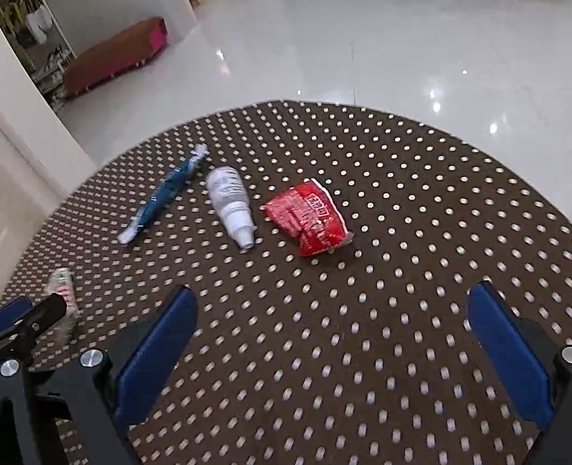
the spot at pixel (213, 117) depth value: 31.0 cm.
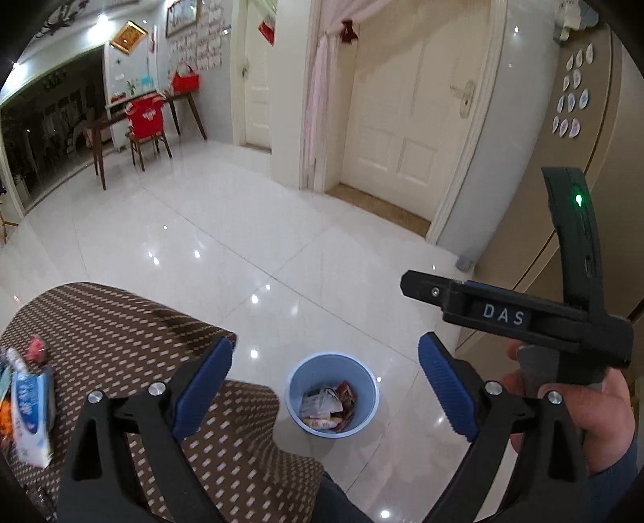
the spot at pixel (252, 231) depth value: 136.2 cm.
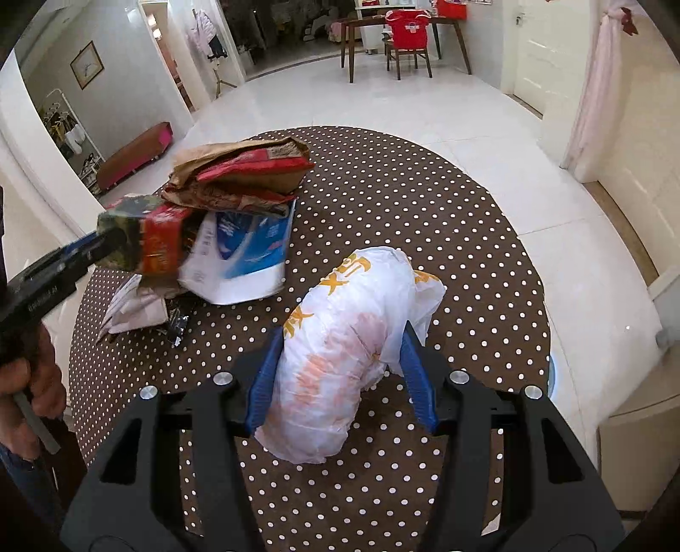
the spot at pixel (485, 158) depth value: 126.3 cm.
